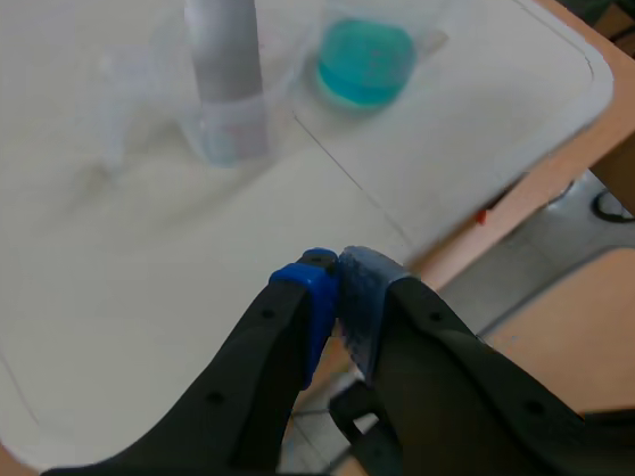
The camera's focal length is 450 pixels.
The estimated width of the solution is 7.1 cm.
